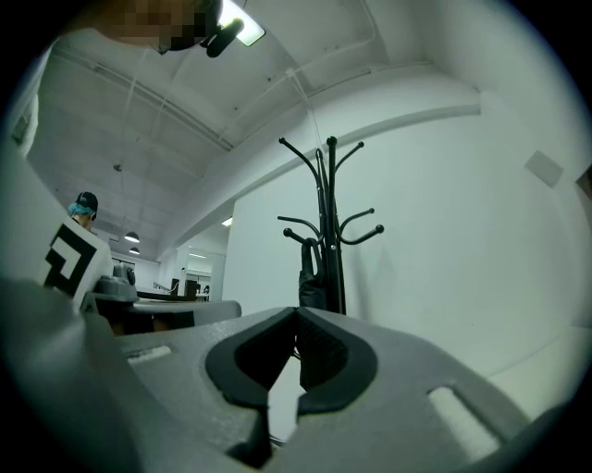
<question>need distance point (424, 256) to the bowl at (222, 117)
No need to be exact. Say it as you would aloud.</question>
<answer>not found</answer>
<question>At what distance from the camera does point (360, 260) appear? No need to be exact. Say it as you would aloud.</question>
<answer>twenty-four inches</answer>
